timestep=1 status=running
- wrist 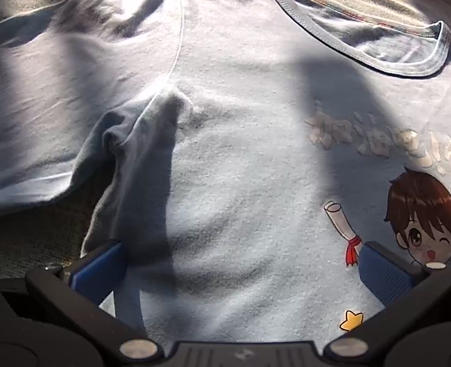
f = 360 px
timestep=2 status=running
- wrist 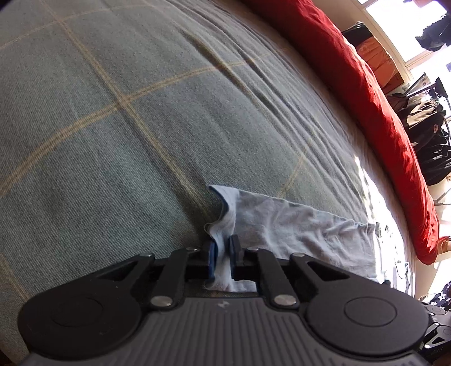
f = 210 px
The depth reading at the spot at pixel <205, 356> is 3.9 cm.
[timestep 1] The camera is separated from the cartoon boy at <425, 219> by 19.2 cm.
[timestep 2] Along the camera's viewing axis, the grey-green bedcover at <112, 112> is 13.8 cm out.
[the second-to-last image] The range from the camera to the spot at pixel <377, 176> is 19.7 cm.
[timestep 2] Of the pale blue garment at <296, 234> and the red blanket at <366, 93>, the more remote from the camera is the red blanket.
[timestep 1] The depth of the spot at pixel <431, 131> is 22.9 cm.
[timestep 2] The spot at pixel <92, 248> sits 10.6 cm from the camera.
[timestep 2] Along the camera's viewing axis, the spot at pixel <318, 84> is 47.4 cm out.
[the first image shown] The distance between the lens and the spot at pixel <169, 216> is 15.9 cm.
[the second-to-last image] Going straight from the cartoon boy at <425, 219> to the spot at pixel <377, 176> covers 4.1 cm.
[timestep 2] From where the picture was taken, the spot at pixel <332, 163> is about 33.2 cm away.
